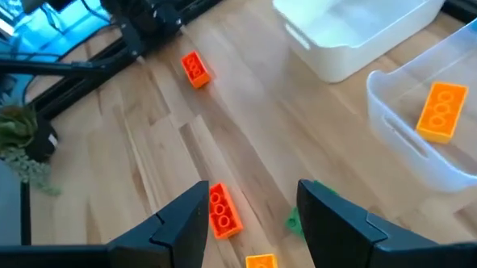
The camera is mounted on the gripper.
Does the end effector need a leftward or rightward shift to align with the orange block located at (448, 94)? -> right
Tell me the distance between the camera and the orange block located at (448, 94). -> approximately 288 mm
